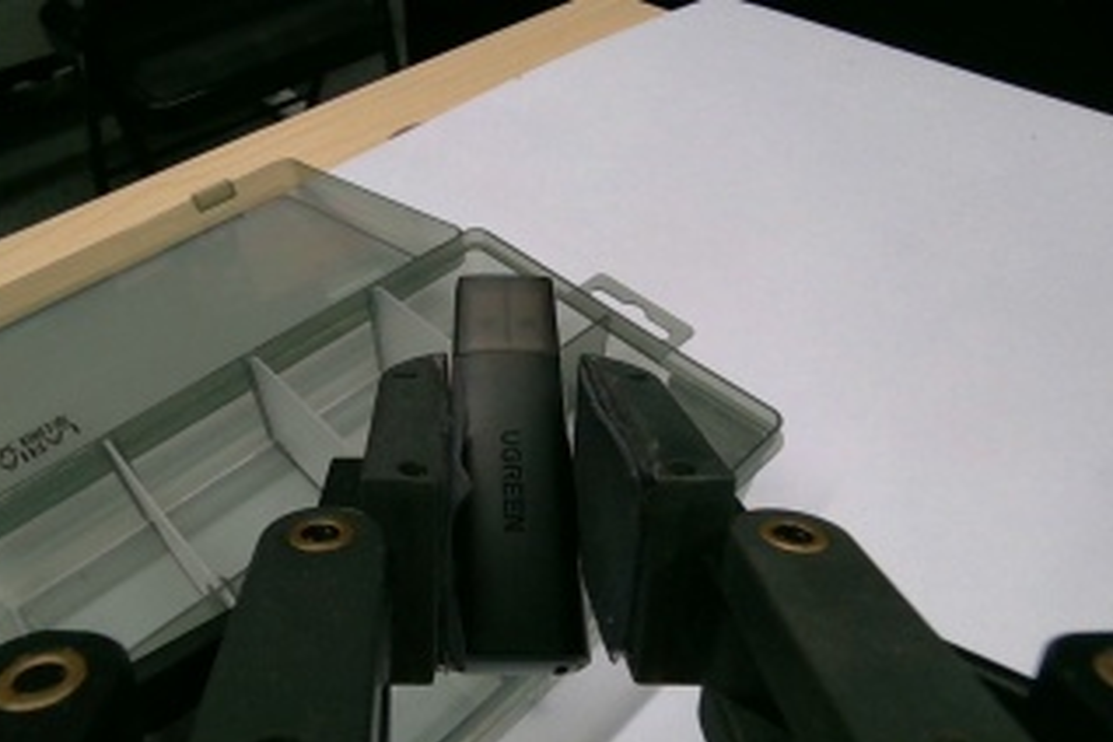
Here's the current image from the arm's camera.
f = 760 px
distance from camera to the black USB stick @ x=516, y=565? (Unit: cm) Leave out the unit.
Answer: 8.8
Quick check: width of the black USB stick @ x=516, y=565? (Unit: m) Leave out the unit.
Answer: 0.013
